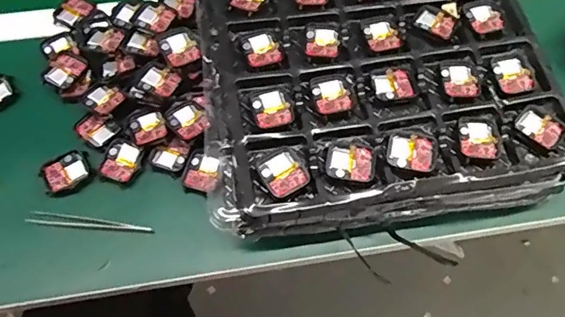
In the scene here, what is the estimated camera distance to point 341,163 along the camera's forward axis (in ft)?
1.391

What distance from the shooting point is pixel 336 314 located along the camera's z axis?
121.8 cm

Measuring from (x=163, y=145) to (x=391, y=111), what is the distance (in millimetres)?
224

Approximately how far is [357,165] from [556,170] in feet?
0.569

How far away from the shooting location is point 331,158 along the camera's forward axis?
0.426m

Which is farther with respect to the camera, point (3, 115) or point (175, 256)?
point (3, 115)

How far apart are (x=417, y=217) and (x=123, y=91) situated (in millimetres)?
315

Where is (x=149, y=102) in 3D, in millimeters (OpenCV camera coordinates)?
(-134, -56, 492)

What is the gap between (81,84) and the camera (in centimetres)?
51.8

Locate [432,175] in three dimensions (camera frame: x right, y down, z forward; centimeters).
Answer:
(12.7, 1.5, 40.8)

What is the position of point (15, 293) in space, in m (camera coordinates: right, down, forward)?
(-0.235, 0.119, 0.433)

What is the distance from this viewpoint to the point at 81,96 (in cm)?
51.2

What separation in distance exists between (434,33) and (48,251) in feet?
1.389

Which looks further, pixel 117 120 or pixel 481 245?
pixel 481 245

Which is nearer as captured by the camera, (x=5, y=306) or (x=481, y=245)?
(x=5, y=306)

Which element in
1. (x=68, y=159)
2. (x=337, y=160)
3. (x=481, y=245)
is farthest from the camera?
(x=481, y=245)

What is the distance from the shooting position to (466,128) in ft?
1.434

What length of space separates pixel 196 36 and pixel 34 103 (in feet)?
0.610

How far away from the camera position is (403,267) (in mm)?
1206

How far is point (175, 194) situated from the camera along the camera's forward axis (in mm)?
472

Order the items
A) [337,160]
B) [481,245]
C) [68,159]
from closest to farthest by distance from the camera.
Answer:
[337,160], [68,159], [481,245]

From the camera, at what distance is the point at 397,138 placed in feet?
1.418

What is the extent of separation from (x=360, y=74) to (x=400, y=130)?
68 millimetres
